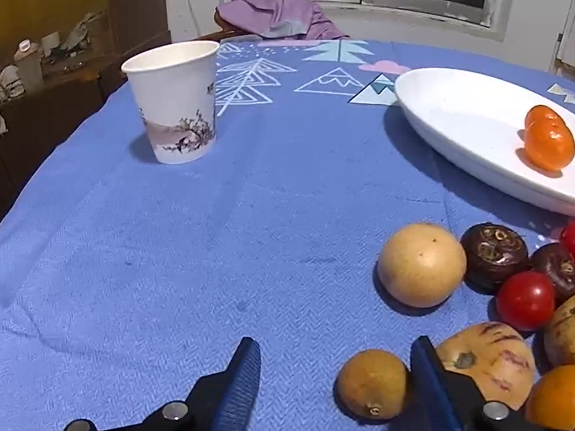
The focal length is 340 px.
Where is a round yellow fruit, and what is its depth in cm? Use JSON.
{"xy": [421, 265], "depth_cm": 14.9}
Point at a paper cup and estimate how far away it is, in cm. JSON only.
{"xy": [173, 101], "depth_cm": 19.6}
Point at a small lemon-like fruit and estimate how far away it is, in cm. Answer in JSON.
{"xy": [374, 384], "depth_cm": 11.5}
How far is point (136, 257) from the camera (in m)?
0.17
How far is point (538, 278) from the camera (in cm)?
14.4
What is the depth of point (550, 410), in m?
0.10
